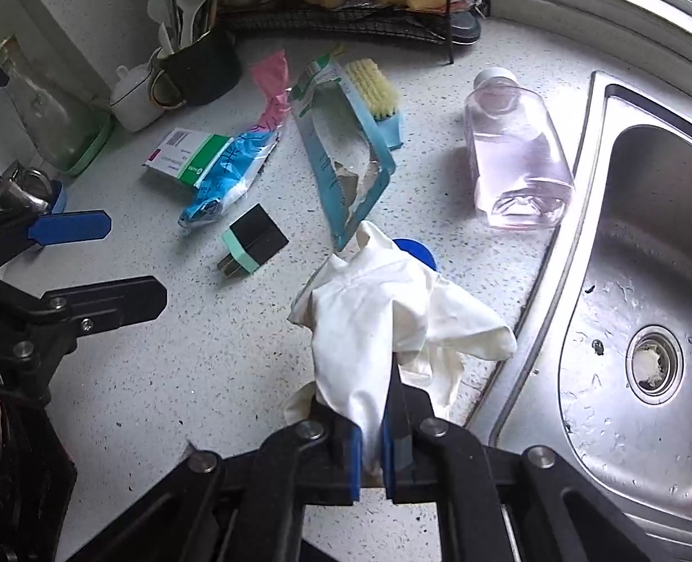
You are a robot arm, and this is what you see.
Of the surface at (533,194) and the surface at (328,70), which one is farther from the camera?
surface at (328,70)

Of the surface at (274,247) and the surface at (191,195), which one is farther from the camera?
surface at (191,195)

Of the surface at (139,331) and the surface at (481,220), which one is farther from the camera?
surface at (139,331)

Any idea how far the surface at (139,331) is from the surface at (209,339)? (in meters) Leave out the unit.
0.084

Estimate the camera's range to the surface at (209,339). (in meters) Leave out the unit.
0.246

